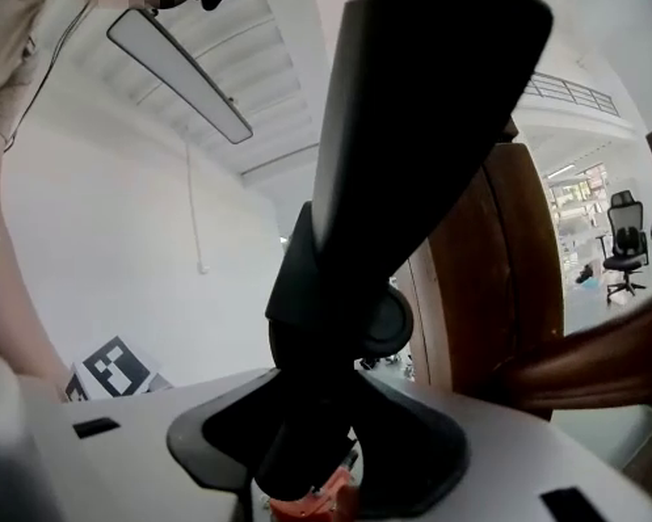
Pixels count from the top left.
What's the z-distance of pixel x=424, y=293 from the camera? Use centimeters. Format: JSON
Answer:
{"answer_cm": 19}
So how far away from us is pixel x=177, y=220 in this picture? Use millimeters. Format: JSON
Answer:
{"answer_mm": 1289}
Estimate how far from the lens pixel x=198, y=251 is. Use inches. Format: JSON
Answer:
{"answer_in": 57}
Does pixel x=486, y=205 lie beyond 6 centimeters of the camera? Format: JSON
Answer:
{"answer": true}
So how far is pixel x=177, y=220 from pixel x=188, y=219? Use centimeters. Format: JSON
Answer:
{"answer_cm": 12}
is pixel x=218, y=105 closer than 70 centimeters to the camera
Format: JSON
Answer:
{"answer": false}
